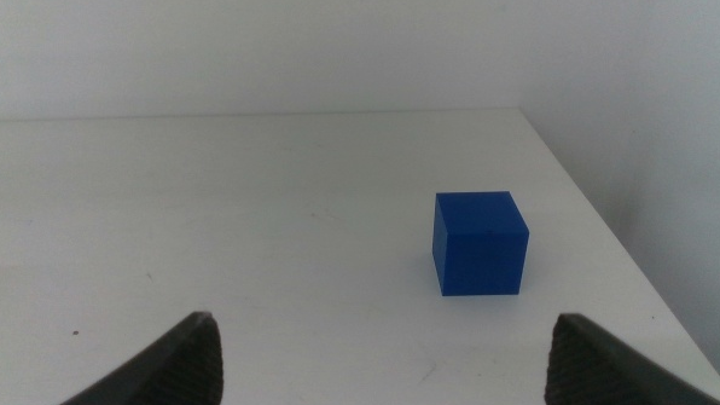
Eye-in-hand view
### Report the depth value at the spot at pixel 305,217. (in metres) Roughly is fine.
0.45

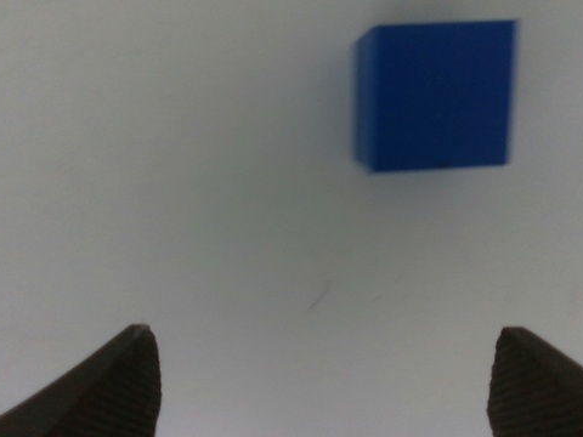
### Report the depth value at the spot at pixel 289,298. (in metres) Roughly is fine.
0.27

